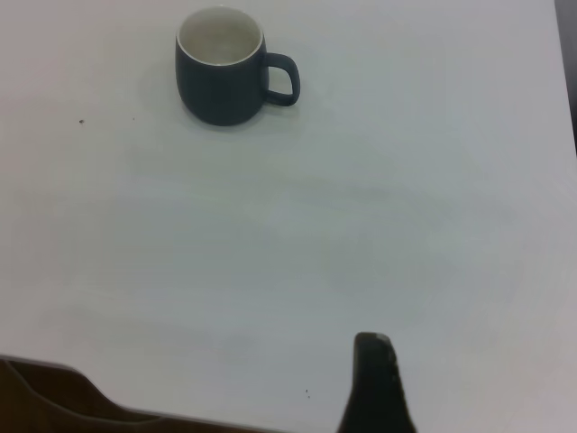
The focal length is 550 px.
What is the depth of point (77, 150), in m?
0.554
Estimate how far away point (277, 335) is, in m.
0.473
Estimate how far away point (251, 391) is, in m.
0.450
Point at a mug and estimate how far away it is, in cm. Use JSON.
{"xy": [233, 89], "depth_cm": 53.4}
